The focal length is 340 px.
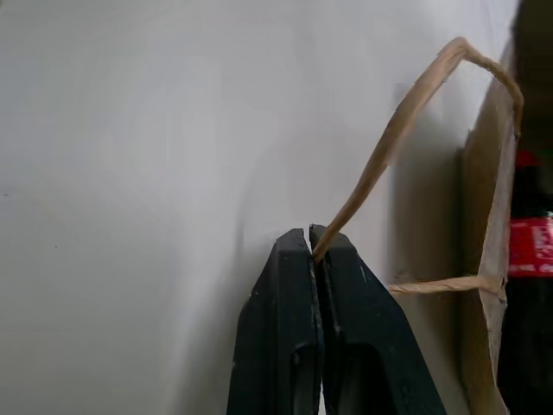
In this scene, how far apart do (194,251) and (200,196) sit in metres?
0.016

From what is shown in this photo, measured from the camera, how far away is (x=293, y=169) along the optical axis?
12.5 centimetres

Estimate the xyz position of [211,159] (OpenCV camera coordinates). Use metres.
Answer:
(-0.019, -0.014, 0.105)

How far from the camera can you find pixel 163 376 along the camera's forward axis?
0.270 ft

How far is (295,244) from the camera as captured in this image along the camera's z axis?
3.05 inches

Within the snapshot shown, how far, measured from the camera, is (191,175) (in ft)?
0.326

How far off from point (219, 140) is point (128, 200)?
0.115 feet

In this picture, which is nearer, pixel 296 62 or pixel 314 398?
pixel 314 398

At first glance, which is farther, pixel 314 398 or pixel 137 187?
pixel 137 187

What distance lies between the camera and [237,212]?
0.106m

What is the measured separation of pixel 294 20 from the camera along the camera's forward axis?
0.146 m

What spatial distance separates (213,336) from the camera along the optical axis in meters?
0.092

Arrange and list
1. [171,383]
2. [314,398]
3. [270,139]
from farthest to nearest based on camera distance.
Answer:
[270,139] → [171,383] → [314,398]

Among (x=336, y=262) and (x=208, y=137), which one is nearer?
(x=336, y=262)

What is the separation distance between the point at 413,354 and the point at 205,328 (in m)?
0.054

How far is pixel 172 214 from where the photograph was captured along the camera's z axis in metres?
0.093

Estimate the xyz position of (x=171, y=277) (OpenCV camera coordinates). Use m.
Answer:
(-0.027, 0.019, 0.089)

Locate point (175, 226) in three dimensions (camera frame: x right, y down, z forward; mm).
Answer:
(-26, 6, 93)

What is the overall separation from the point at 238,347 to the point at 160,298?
0.034m

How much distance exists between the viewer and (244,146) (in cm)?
11.4

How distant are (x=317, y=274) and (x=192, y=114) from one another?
2.48 inches

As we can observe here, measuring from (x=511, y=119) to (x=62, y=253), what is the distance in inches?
5.71

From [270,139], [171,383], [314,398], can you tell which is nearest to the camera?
[314,398]
